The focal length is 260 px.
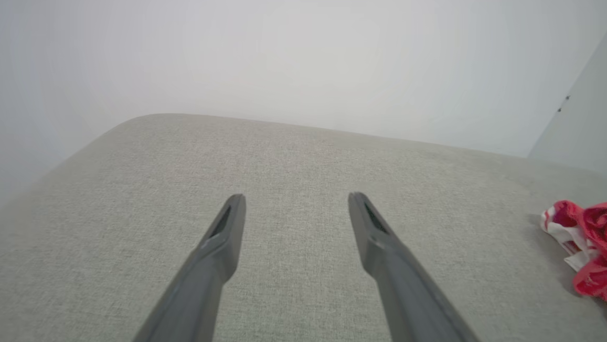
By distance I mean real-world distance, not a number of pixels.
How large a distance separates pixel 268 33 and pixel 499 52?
0.557 metres

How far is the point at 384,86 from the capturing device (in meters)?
0.654

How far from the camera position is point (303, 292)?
0.223m

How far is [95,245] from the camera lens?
0.771 feet

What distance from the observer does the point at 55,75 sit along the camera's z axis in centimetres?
62.3

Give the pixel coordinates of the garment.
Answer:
[599,252]

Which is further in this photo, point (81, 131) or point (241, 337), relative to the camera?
point (81, 131)

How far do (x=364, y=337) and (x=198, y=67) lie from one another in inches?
25.29

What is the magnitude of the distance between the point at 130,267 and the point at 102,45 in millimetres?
626

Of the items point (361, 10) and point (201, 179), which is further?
point (361, 10)

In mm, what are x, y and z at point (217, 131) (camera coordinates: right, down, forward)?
(-149, -70, 450)

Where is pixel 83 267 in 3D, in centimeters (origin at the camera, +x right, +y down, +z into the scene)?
(-18.9, 8.3, 21.7)

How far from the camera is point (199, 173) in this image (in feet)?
1.101

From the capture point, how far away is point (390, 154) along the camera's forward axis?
437mm

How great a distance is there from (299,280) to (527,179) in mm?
439

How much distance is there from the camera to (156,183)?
0.313 metres

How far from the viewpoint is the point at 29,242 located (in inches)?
9.14

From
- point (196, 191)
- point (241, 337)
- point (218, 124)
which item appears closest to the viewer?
point (241, 337)
